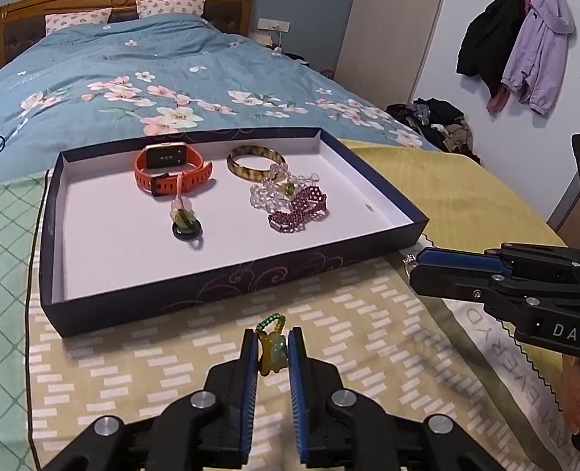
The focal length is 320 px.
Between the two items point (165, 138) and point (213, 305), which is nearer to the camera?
point (213, 305)

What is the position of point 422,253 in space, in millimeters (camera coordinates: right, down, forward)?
(80, 10, 181)

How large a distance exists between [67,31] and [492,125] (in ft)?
8.045

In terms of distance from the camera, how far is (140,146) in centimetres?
27.9

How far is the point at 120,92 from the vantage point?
0.569 meters

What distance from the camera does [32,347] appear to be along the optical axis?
0.430 ft

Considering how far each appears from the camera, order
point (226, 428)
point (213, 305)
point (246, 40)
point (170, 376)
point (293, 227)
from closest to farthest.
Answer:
point (226, 428) → point (170, 376) → point (213, 305) → point (293, 227) → point (246, 40)

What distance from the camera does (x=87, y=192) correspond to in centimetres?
24.4

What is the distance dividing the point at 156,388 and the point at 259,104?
0.811 metres

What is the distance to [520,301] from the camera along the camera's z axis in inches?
4.58

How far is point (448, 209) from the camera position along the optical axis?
36.1cm

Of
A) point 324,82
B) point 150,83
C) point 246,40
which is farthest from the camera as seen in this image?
point 246,40

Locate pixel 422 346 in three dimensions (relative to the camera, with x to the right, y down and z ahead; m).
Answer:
(0.094, 0.076, 0.198)

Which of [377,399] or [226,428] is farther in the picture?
[377,399]

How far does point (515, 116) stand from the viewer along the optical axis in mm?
1282

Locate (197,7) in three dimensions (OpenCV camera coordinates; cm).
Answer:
(-55.6, -147.0, 157.5)

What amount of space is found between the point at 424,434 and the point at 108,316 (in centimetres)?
16.3

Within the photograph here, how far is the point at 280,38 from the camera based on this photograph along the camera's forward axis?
7.076 feet

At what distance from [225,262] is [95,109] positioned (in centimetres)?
48.2

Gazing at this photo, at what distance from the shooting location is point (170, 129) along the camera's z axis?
496mm

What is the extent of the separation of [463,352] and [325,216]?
0.167 meters

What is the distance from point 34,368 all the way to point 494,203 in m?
0.564
